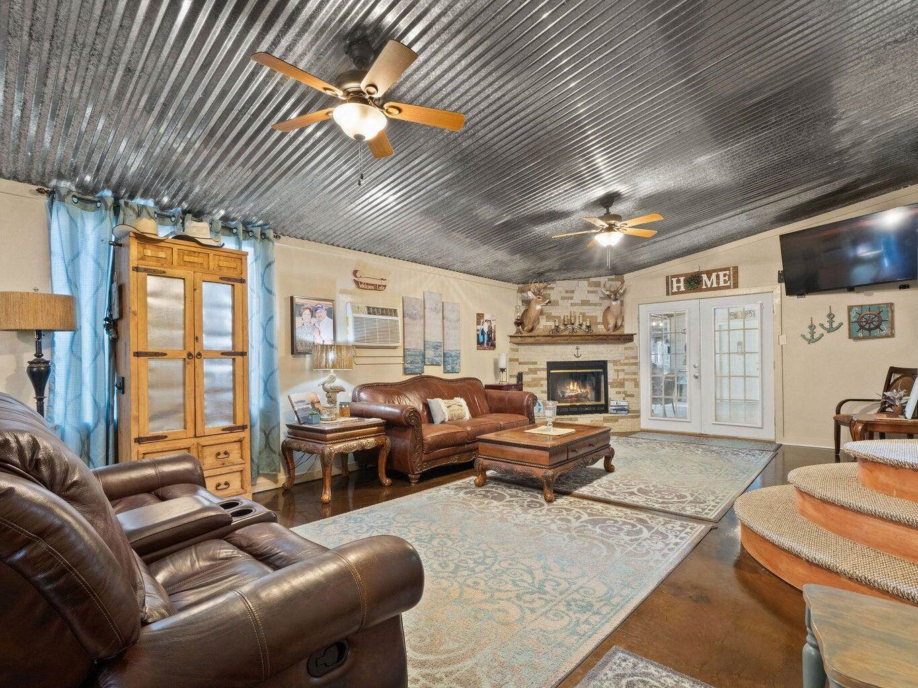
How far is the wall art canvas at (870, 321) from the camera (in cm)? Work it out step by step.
Opposite edges: (847, 322), (894, 322)
Actual span ≈ 54.2 cm
Span in pixels = 894 - 847 = 47 px
Focal length ≈ 420 px
Distance from the camera = focal length × actual span / span in pixels = 420 × 54.2 / 47 = 484.3 cm
